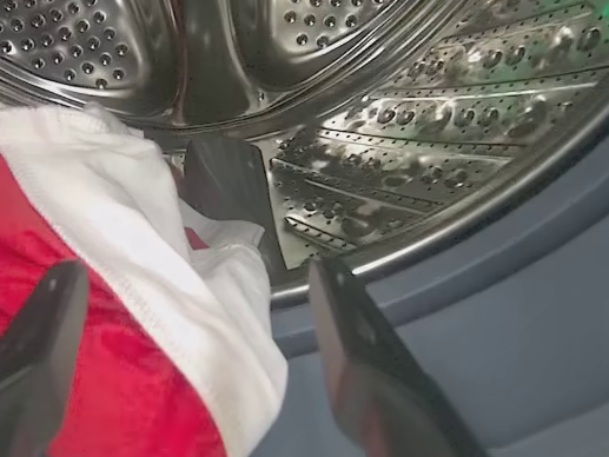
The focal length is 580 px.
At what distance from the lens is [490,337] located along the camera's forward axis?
190 millimetres

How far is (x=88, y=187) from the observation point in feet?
0.507

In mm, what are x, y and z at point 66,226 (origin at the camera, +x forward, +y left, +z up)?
(144, 63, 0)

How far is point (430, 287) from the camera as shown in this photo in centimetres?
20.9

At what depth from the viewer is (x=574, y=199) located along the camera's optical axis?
0.188 m

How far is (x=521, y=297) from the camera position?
19.0 cm

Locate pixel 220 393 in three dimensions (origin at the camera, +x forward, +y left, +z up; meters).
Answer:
(0.149, 0.022, -0.043)

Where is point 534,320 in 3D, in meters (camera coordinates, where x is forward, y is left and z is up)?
(0.184, -0.065, -0.027)

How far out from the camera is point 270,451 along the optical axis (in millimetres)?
193

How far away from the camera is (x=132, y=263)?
0.483ft

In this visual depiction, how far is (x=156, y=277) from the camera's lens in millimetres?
149

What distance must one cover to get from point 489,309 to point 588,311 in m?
0.029

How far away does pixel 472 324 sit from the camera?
0.197m
